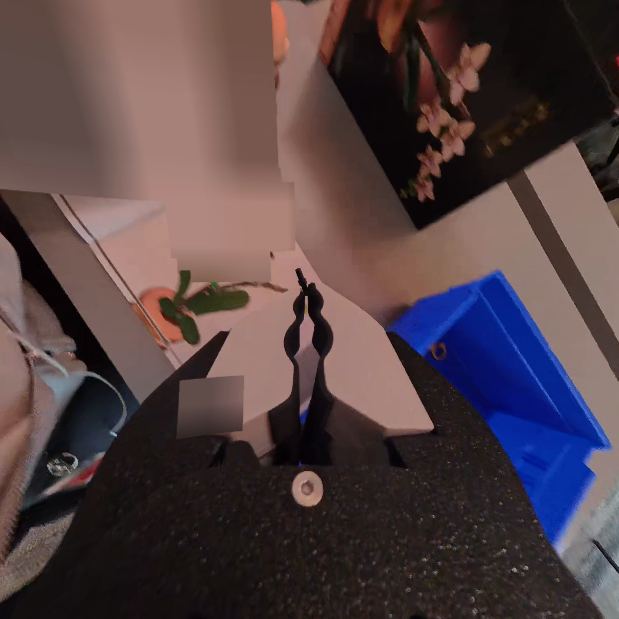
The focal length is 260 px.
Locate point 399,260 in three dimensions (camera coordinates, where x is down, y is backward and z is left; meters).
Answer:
(-0.063, -0.334, -0.116)

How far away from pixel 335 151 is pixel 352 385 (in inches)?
13.11

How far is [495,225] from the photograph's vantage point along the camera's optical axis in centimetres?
38.5

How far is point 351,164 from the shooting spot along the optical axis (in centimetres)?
32.9

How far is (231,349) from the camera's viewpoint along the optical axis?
8.7 cm

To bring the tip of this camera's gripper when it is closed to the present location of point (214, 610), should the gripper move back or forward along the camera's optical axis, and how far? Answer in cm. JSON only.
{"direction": "back", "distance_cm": 10.6}

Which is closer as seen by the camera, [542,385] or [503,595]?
[503,595]

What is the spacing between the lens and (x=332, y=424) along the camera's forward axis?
71mm

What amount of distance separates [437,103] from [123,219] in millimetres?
320

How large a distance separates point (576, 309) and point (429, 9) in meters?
0.455

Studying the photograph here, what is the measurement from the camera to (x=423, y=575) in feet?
0.130

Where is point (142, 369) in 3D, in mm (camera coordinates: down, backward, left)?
(56, -244, 157)

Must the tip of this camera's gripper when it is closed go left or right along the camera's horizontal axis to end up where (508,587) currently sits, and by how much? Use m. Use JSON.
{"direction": "right", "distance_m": 0.031}

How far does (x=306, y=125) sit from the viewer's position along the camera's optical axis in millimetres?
317

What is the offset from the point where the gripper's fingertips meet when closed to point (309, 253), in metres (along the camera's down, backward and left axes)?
(-0.055, -0.159, -0.002)

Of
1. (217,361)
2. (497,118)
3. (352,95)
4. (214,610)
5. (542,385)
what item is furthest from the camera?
(352,95)

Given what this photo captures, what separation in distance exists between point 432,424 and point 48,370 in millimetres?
329

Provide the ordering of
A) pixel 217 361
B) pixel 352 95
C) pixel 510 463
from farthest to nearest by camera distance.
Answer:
pixel 352 95 → pixel 217 361 → pixel 510 463

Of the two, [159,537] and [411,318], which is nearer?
[159,537]

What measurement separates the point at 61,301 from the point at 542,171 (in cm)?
73.9

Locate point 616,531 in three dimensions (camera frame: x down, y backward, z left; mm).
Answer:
(1141, -1337, -1581)

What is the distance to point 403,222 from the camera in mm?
342

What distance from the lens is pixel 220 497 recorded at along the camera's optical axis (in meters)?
0.048

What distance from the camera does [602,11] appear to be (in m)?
0.169

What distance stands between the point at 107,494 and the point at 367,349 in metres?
0.073

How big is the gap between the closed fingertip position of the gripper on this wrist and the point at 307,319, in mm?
149
